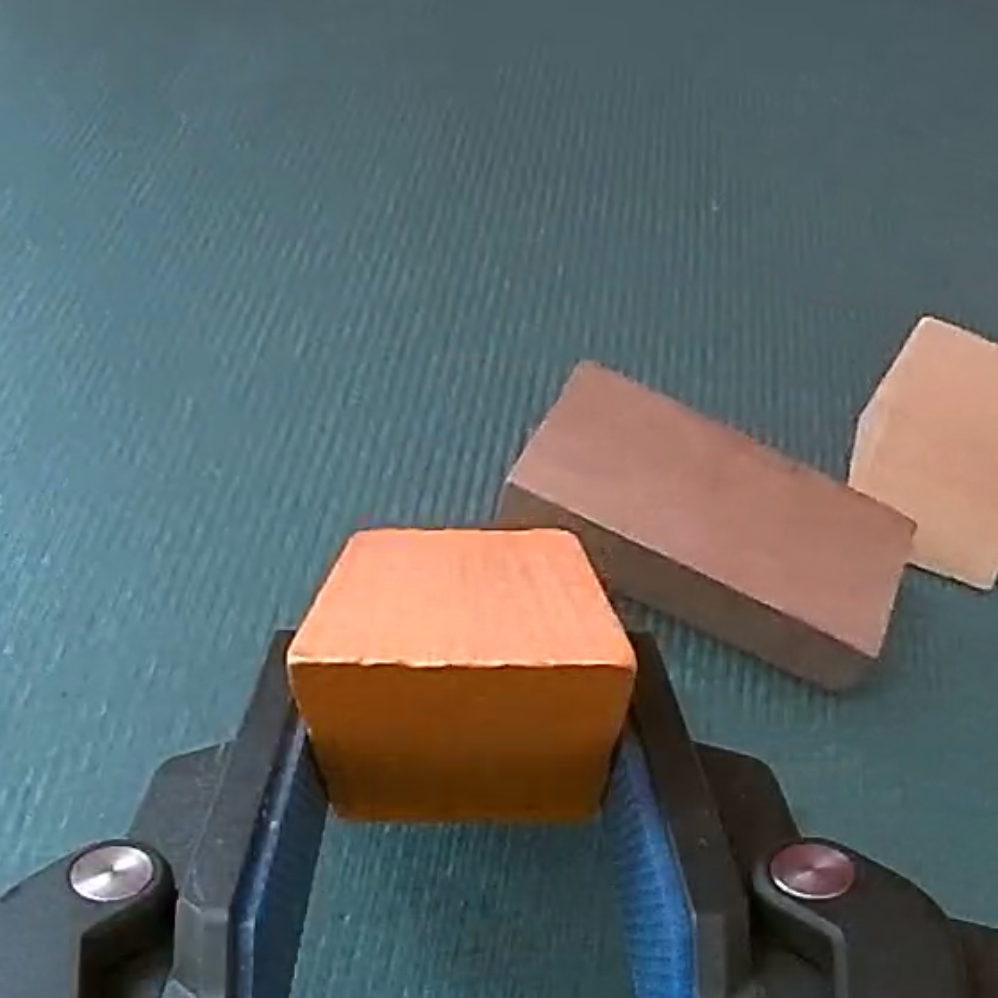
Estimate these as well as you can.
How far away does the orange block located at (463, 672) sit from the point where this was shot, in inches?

It's about 4 inches away.

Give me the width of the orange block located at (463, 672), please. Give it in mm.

That'd be about 30 millimetres.

